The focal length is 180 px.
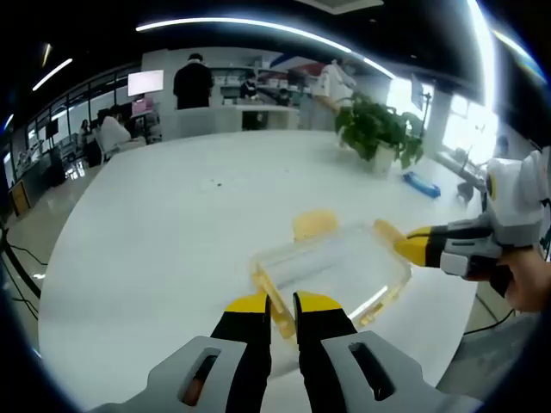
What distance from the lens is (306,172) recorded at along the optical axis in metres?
0.56

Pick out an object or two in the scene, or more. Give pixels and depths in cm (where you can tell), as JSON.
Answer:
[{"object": "clear container", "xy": [331, 271]}, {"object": "white table", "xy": [172, 232], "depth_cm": 29.8}, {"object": "yellow latch", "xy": [282, 320]}]

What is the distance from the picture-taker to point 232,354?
0.157 ft

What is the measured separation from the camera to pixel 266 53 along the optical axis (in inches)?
134.19

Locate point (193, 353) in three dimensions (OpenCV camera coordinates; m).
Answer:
(-0.032, 0.054, 0.045)

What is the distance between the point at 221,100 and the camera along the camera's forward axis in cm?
381.0

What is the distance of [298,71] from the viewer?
12.229 ft

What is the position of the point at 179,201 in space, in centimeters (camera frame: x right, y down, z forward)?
(-23.7, -1.4, 38.3)

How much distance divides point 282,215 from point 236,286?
0.592 ft

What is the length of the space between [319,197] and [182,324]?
39.1 cm

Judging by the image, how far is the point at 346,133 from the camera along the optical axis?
24.00 inches

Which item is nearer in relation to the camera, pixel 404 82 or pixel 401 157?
pixel 401 157

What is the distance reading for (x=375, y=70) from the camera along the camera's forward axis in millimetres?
3282

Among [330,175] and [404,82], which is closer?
[330,175]

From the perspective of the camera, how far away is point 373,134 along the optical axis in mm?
521

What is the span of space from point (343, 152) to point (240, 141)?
50.2cm

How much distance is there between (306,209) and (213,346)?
0.36 metres

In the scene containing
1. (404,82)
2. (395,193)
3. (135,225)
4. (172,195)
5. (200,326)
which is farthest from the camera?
(404,82)
